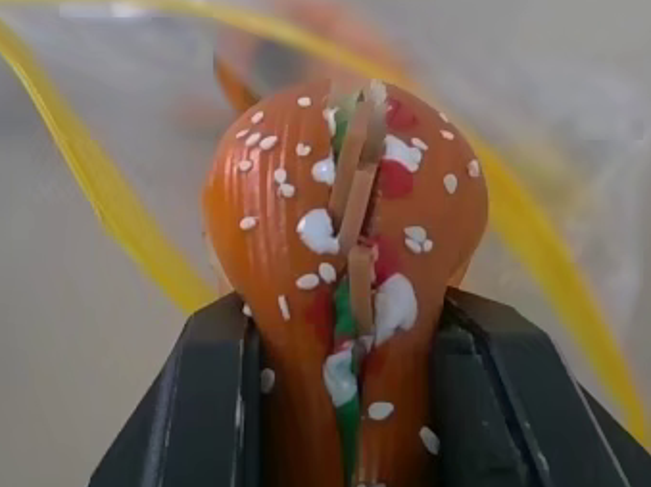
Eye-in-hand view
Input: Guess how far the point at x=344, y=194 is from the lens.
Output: Depth: 8.0 centimeters.
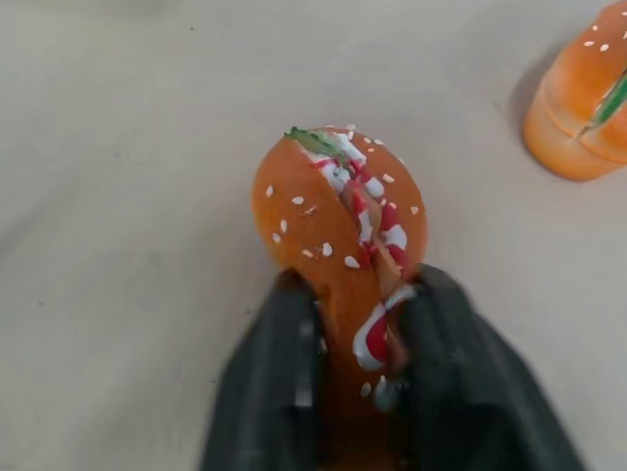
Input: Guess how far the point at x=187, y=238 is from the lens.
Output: Depth: 11.6 centimeters.
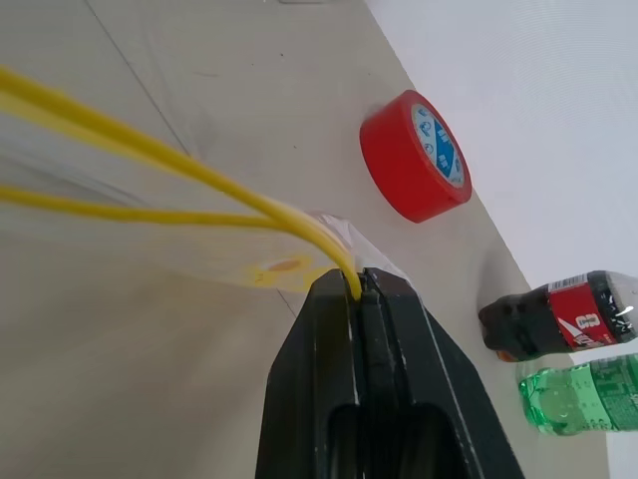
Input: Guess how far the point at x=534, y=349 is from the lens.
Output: Depth: 34.5 centimeters.
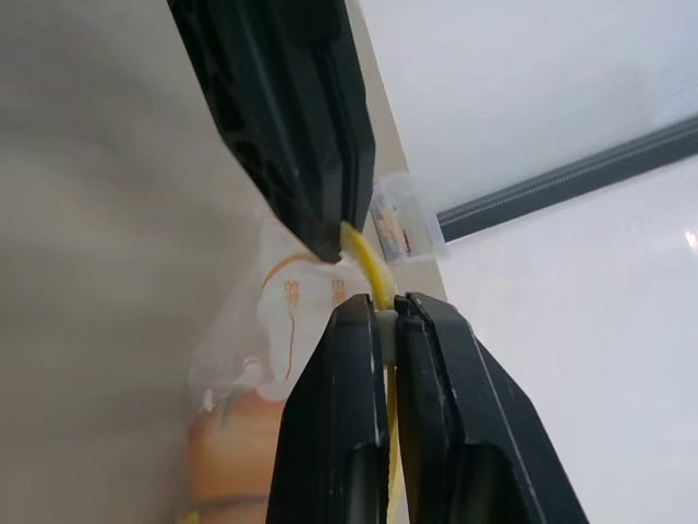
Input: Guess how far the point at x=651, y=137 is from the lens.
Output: Depth: 73.4 centimeters.
